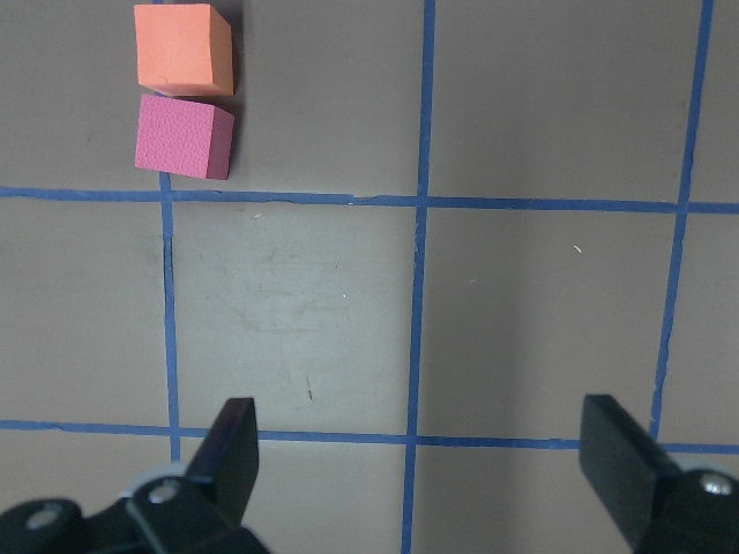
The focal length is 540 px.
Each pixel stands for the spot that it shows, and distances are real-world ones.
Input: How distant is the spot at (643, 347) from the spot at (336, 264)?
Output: Roughly 0.307 m.
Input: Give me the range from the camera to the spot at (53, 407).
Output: Somewhere near 0.546 m.
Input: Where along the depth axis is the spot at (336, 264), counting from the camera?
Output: Roughly 0.514 m.
